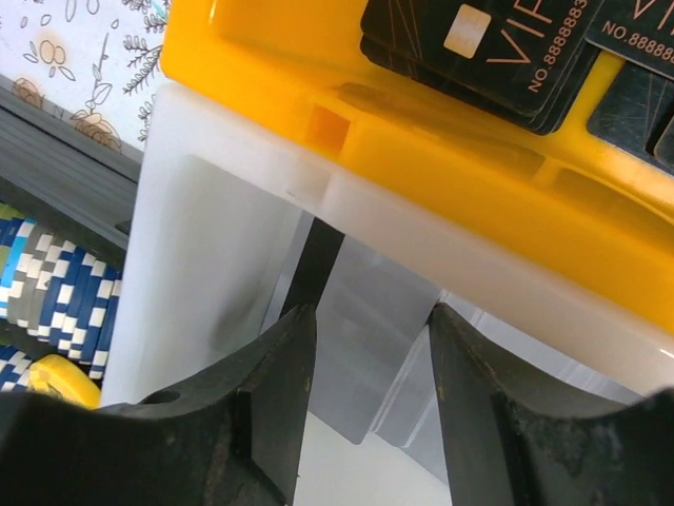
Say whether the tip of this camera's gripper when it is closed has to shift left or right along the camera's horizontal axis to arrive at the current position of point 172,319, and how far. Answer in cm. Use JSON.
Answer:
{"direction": "left", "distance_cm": 5.2}

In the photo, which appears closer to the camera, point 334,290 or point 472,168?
point 472,168

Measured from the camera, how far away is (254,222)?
0.133m

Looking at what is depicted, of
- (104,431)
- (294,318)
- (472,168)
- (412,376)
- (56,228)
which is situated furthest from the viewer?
(412,376)

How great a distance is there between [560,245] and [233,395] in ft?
0.190

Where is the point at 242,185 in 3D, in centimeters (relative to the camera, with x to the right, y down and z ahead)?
(-2.3, -1.7, 11.4)

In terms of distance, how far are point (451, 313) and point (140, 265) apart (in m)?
0.081

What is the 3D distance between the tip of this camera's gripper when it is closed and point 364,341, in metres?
0.019

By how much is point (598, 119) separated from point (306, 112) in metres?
0.092

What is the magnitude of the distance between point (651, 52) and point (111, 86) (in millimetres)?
188

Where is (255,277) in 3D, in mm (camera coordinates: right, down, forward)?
(-27, 8, 154)

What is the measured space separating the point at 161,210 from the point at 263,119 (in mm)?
32

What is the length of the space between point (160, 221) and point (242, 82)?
3.6 centimetres

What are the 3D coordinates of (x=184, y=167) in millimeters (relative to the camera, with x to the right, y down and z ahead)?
(-29, -17, 92)

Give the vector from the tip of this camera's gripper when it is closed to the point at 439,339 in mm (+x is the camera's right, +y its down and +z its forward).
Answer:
(18, 5, -19)

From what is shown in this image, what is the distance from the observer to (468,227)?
0.071 metres

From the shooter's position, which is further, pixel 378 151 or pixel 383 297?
pixel 383 297

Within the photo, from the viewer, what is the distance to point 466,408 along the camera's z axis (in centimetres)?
9.1

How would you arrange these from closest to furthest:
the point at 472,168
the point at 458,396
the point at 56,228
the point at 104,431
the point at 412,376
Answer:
the point at 104,431
the point at 472,168
the point at 458,396
the point at 56,228
the point at 412,376

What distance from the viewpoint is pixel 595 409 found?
0.061 m

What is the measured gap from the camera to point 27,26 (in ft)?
0.647

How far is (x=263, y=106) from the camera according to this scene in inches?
3.10

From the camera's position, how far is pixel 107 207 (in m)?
0.147

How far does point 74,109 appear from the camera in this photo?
20.0 cm

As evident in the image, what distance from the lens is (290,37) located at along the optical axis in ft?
0.318

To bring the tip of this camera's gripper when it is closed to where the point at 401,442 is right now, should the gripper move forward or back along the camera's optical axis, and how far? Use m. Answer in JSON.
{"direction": "forward", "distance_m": 0.033}

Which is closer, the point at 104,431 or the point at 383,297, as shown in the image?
the point at 104,431
